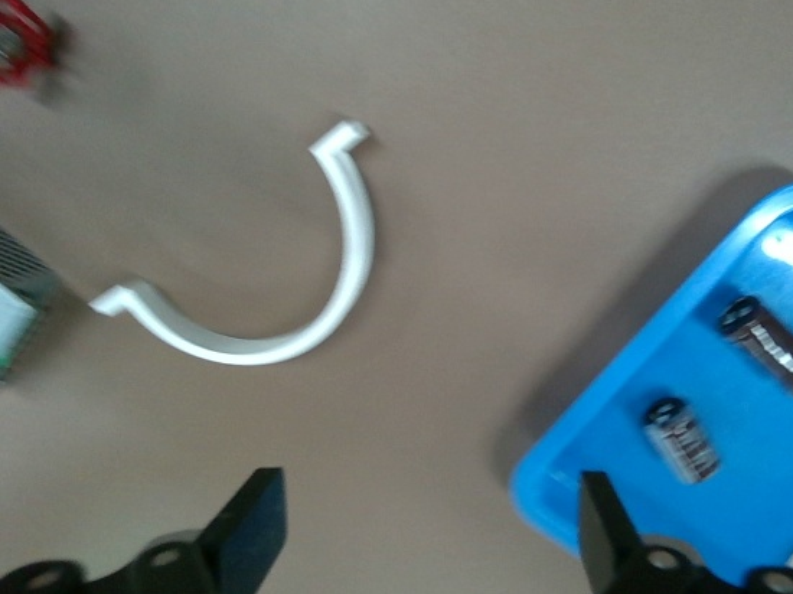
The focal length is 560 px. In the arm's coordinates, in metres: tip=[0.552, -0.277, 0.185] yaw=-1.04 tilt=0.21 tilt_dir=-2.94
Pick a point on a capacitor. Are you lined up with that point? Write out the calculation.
Capacitor: pixel (744, 323)
Spot straight below the gripper: (469, 309)
Gap right in the picture ≈ 0.155 m
Gap up in the picture ≈ -0.001 m
Picture right, in the arm's axes = (cos(yaw), sin(yaw)) = (cos(-1.04), sin(-1.04)) = (0.506, -0.862)
Picture up, in the arm's axes = (-sin(yaw), cos(yaw)) = (0.862, 0.506)
Move = gap right × picture right + gap up × picture up = 0.155 × (0.506, -0.862) + (-0.001) × (0.862, 0.506) = (0.078, -0.134) m
Target = tip + move = (0.552, -0.277) + (0.078, -0.134) = (0.630, -0.411) m
Length of the move = √(0.078² + (-0.134)²) = 0.155 m
Lined up (within 0.02 m)? 0.155 ≥ 0.02, so no
